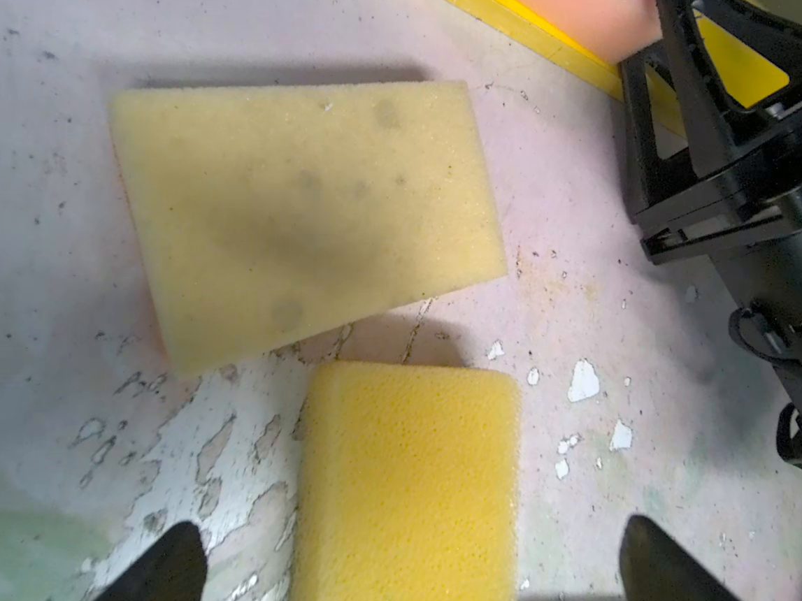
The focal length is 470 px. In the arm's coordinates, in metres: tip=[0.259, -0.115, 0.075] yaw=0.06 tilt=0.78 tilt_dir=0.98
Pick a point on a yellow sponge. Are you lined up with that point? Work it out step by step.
Yellow sponge: at (408, 480)
Going straight down, the gripper lands at: (320, 482)
Offset right in the image ≈ 0.027 m
Offset up in the image ≈ -0.003 m
Image right, in the arm's axes = (cos(yaw), sin(yaw)) = (cos(0.06), sin(0.06)) = (0.998, 0.060)
Image up, in the arm's axes = (-sin(yaw), cos(yaw)) = (-0.060, 0.998)
Move = offset right × image right + offset up × image up = 0.027 × (0.998, 0.060) + (-0.003) × (-0.060, 0.998) = (0.027, -0.001) m
Goal = tip + move = (0.259, -0.115) + (0.027, -0.001) = (0.286, -0.116) m
Length of the move = √(0.027² + (-0.001)²) = 0.027 m
Lined up (within 0.02 m)? 0.027 ≥ 0.02, so no
